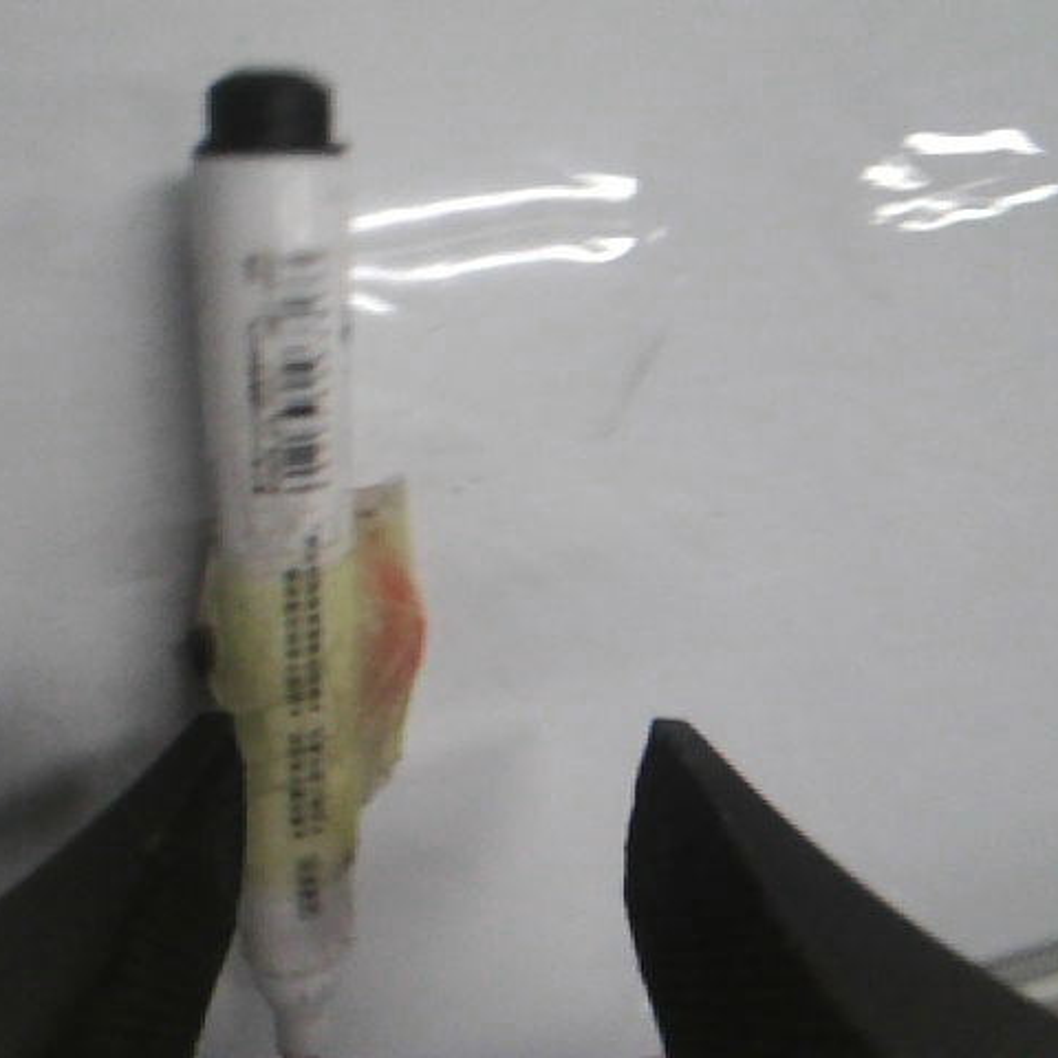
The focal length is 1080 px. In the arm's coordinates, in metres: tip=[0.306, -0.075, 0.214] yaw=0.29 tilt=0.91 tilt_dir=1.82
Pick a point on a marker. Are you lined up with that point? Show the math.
Marker: pixel (278, 554)
Going straight down, the gripper lands at: (406, 906)
Offset right in the image ≈ -0.019 m
Offset up in the image ≈ 0.019 m
Image right, in the arm's axes = (cos(yaw), sin(yaw)) = (cos(0.29), sin(0.29)) = (0.958, 0.286)
Image up, in the arm's axes = (-sin(yaw), cos(yaw)) = (-0.286, 0.958)
Move = offset right * image right + offset up * image up = -0.019 * (0.958, 0.286) + 0.019 * (-0.286, 0.958) = (-0.024, 0.013) m
Goal = tip + move = (0.306, -0.075) + (-0.024, 0.013) = (0.282, -0.062) m
Distance to move = sqrt((-0.024)^2 + 0.013^2) = 0.027 m
Lined up (within 0.02 m)? 0.027 >= 0.02, so no
